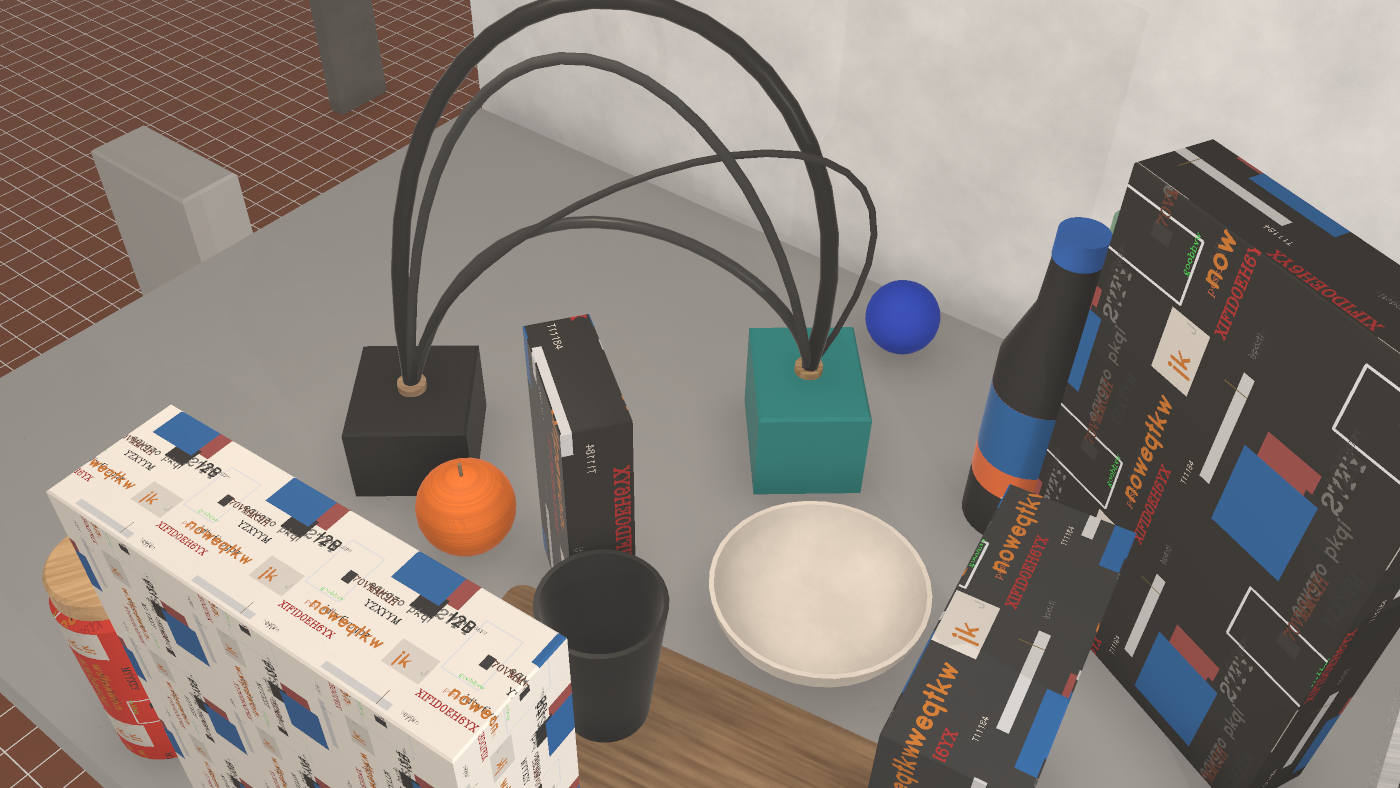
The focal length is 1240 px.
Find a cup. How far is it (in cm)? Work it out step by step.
Position in the image: (607, 621)
Edges: (582, 552), (643, 722)
Apparent span = √((643 − 582)² + (722 − 552)²) = 181 px
Physical span ≈ 10.5 cm
Depth = focal length × physical span ÷ apparent span = 1240 × 10.5 ÷ 181 = 71.9 cm
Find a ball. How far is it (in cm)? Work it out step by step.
Position in the image: (902, 317)
Edges: (865, 317), (939, 317)
Apparent span = 939 − 865 = 74 px
Physical span ≈ 5.5 cm
Depth = focal length × physical span ÷ apparent span = 1240 × 5.5 ÷ 74 = 92.2 cm
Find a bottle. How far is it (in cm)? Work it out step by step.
Position in the image: (1035, 372)
Edges: (996, 364), (1066, 385)
Apparent span = √((1066 − 996)² + (385 − 364)²) = 73 px
Physical span ≈ 4.3 cm
Depth = focal length × physical span ÷ apparent span = 1240 × 4.3 ÷ 73 = 73.0 cm
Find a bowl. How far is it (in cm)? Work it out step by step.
Position in the image: (820, 593)
Edges: (710, 594), (931, 594)
Apparent span = 931 − 710 = 221 px
Physical span ≈ 13.4 cm
Depth = focal length × physical span ÷ apparent span = 1240 × 13.4 ÷ 221 = 75.2 cm
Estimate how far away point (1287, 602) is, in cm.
60.2
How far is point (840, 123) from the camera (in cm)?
98.5
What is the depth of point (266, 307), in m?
0.988
